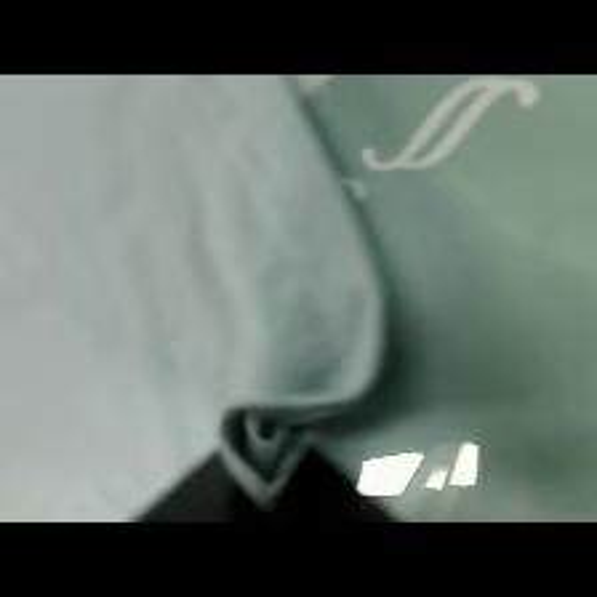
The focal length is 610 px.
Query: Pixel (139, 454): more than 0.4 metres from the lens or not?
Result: no
